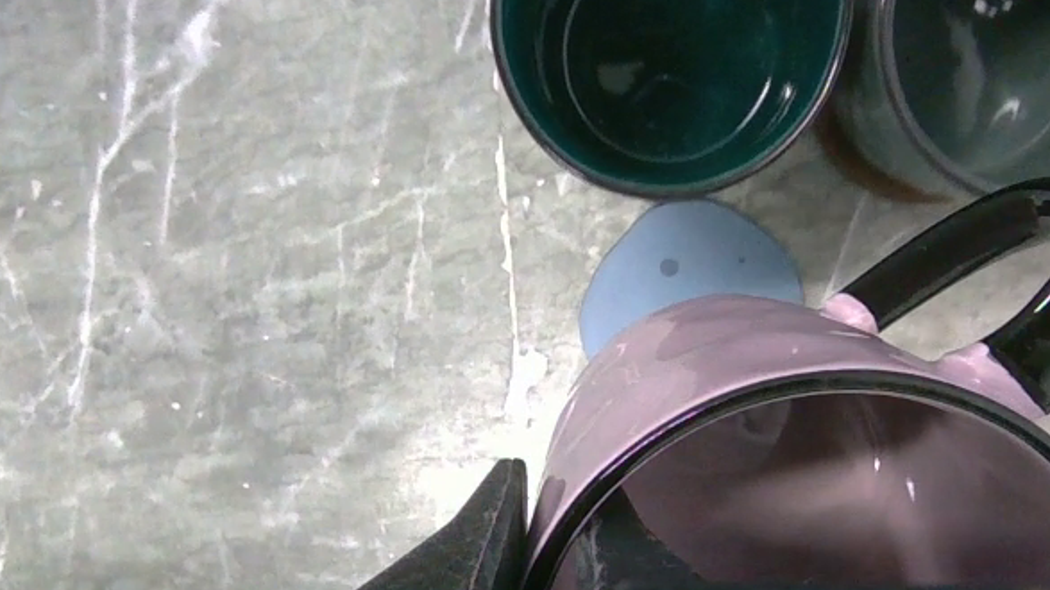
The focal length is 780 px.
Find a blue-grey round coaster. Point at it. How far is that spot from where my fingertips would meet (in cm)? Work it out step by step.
Where the fingertips would meet: pixel (558, 478), depth ~ 14.9 cm
Blue-grey round coaster: pixel (693, 251), depth ~ 29.1 cm
Ahead = object depth - fingertip depth = 29.1 - 14.9 = 14.2 cm
Right of the fingertips ~ 4.5 cm
Down from the fingertips ~ -6.7 cm
Straight-line distance = sqrt(ahead**2 + right**2 + down**2) = sqrt(14.2**2 + 4.5**2 + (-6.7)**2) = 16.3 cm
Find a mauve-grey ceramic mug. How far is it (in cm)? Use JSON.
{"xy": [823, 460], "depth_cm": 17.2}
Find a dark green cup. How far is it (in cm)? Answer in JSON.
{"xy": [666, 52], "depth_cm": 27.0}
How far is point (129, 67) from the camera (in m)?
0.297
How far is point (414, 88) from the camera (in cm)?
28.8
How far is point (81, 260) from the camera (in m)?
0.318
